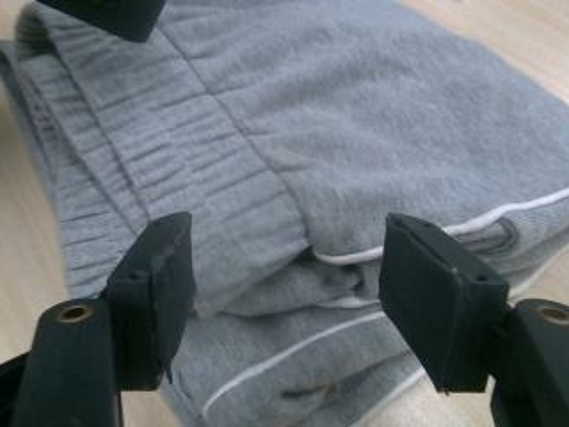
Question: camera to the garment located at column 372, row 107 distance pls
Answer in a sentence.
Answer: The range from the camera to the garment located at column 372, row 107 is 5.9 inches.

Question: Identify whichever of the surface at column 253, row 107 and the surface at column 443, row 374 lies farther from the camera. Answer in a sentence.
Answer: Seen from the camera, of the surface at column 253, row 107 and the surface at column 443, row 374 the further one is the surface at column 253, row 107.

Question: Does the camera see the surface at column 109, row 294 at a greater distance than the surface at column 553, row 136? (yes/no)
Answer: no

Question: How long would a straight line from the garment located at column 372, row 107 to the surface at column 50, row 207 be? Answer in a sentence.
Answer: The Euclidean distance from the garment located at column 372, row 107 to the surface at column 50, row 207 measures 5.5 inches.

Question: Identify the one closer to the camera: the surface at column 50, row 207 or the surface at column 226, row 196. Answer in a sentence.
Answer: Out of the surface at column 50, row 207 and the surface at column 226, row 196, closest to the camera is the surface at column 226, row 196.

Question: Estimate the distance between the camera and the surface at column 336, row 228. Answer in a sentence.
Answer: In camera coordinates, the surface at column 336, row 228 has a depth of 4.6 inches.

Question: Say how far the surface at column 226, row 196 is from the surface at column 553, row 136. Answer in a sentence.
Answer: The distance separating the surface at column 226, row 196 and the surface at column 553, row 136 is roughly 4.5 inches.

